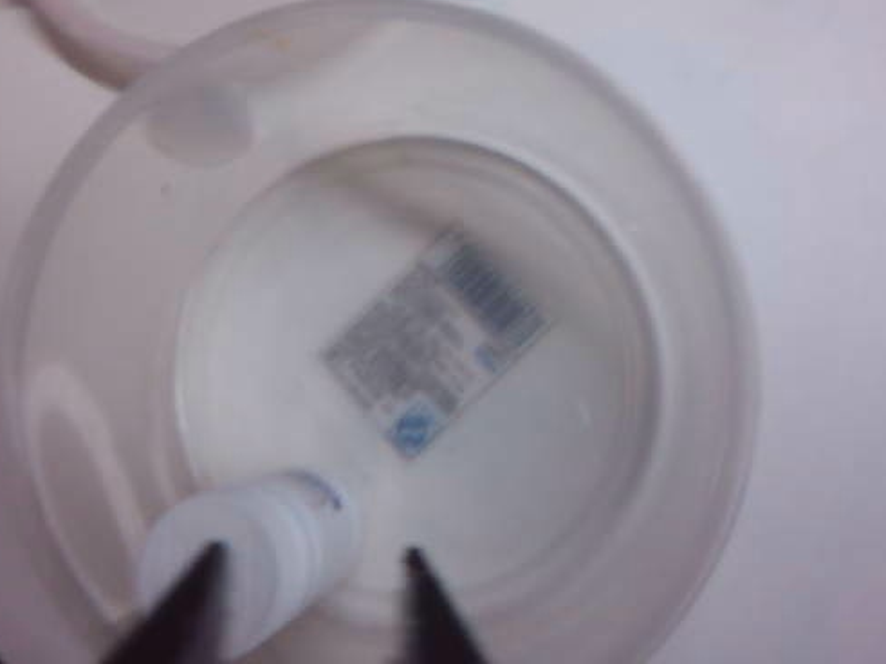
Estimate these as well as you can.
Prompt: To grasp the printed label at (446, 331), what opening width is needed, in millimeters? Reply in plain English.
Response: The true width of the printed label at (446, 331) is 40 mm.

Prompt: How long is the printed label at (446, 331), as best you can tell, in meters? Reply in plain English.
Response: At full length, the printed label at (446, 331) measures close to 0.056 m.

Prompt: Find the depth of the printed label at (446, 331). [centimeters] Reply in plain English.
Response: From the viewpoint of this photo, the printed label at (446, 331) is 23.9 cm away.

